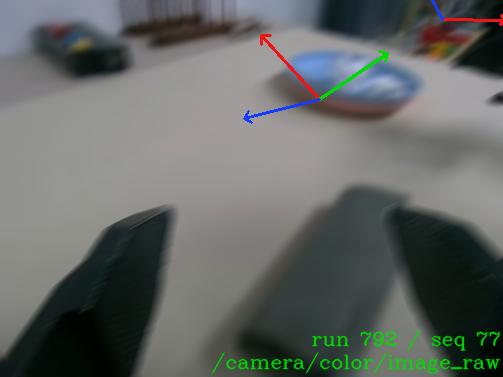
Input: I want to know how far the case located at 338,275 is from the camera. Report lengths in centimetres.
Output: 17.7 cm
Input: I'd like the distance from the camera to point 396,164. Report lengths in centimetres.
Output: 32.6 cm
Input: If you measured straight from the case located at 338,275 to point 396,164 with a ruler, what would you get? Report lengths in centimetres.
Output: 19.5 cm
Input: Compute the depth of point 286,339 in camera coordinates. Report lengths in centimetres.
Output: 14.5 cm
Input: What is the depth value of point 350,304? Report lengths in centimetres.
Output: 16.3 cm
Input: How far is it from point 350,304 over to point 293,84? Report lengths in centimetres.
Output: 34.2 cm
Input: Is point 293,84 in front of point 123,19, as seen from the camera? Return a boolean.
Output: true
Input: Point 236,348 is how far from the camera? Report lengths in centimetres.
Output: 17.4 cm
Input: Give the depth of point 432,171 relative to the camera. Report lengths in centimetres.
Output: 31.9 cm
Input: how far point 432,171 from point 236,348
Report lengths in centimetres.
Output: 26.4 cm
